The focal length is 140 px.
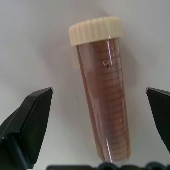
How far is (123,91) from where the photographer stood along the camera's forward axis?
0.376 feet

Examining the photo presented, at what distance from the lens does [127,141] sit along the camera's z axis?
0.123m

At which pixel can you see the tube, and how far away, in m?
(102, 98), 0.107 m

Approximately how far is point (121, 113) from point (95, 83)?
3.3 centimetres

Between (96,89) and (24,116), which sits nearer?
(24,116)

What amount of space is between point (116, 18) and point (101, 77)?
4.2 cm

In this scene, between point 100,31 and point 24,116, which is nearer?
point 24,116

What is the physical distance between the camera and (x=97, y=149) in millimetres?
128

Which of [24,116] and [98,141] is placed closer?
[24,116]

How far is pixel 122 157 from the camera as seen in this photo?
4.79 inches

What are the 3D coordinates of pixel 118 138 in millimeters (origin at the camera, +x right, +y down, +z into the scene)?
(29, 45, 117)

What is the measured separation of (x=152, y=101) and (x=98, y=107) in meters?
0.039

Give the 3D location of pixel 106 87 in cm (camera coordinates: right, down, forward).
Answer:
(1.6, 0.2, 10.3)

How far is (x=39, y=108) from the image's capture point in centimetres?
7.6

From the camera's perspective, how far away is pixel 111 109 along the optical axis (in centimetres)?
10.9

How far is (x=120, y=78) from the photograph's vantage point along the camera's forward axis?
0.349 ft

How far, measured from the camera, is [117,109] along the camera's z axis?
11.0cm
